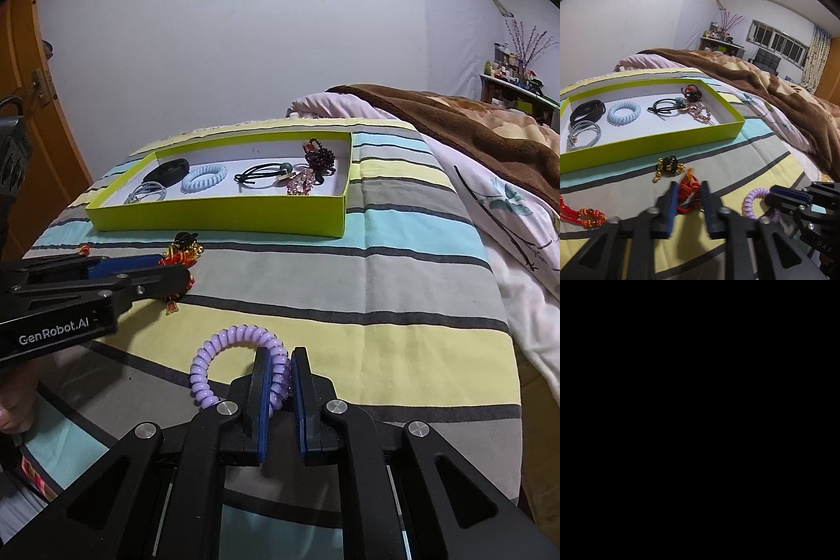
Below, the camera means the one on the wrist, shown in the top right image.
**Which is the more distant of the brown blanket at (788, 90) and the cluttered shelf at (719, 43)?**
The cluttered shelf.

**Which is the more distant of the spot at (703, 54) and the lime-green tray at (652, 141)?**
The spot at (703, 54).

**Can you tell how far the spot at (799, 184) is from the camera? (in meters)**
0.17m.

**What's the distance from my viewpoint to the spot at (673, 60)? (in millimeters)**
553mm.

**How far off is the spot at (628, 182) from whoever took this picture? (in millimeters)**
114mm.

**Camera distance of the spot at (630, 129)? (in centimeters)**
16cm.

